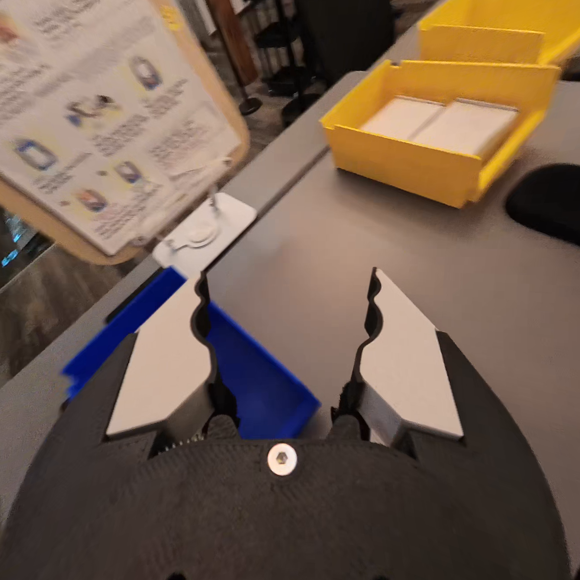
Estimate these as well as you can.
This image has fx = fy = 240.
[request] Distance from camera: which is greater, the blue bin at <263, 386> or the white stand at <231, 222>?
[reply] The white stand.
[request] i need the depth for the bare grey table at <345, 251>
[reply] ~43 centimetres.
[request] camera to pixel <379, 37> distance pls
[reply] ~91 centimetres.
[request] Find out if pixel <412, 262> is farther than 30 centimetres from the camera
[reply] Yes.
